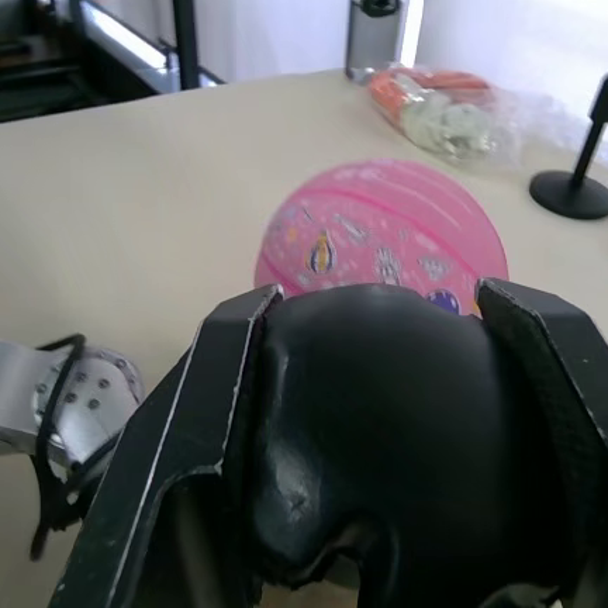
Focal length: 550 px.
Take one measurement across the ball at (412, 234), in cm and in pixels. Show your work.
Physical span ≈ 14.8 cm
Opposite edges: (270, 219), (501, 244)
Apparent span = sqrt((501 - 270)^2 + (244 - 219)^2) = 232 px
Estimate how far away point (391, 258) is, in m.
0.312
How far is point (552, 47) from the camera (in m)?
0.822
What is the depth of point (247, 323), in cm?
7.5
